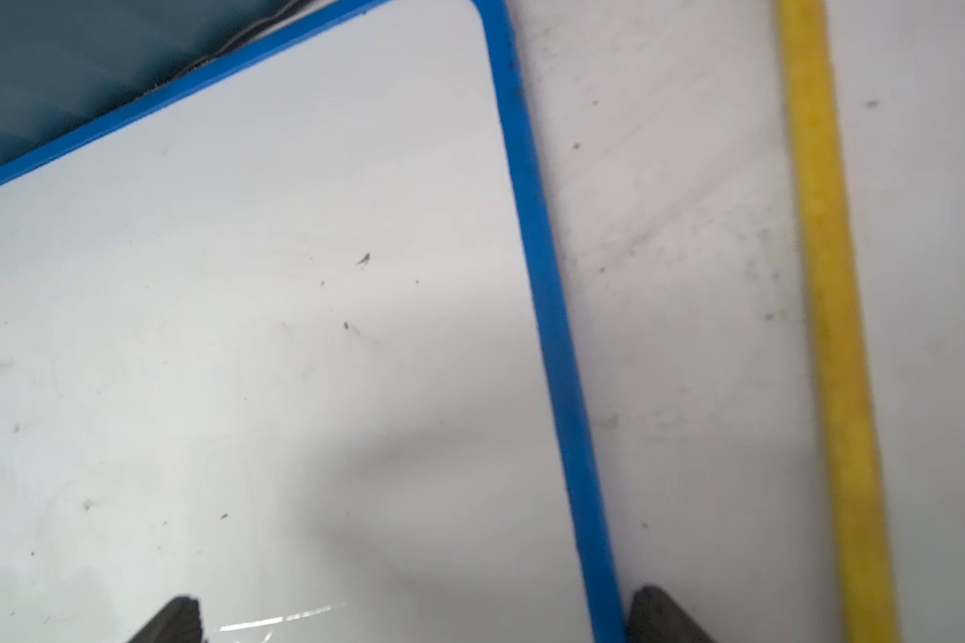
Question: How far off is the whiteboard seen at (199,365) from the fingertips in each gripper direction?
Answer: left by 6 centimeters, up by 2 centimeters and forward by 7 centimeters

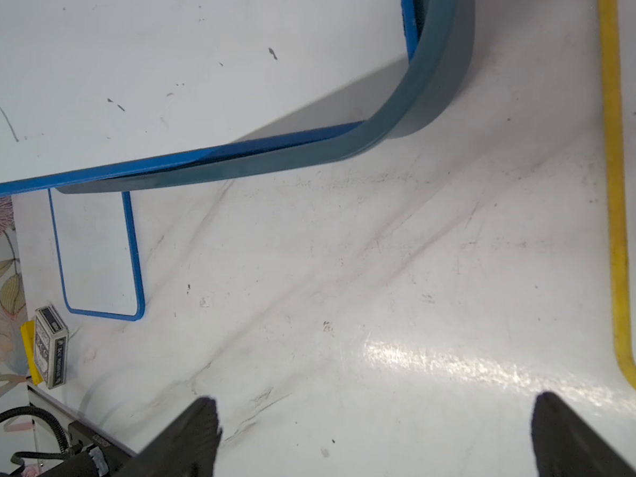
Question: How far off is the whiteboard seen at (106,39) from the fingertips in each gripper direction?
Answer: left by 13 centimeters, up by 8 centimeters and forward by 13 centimeters

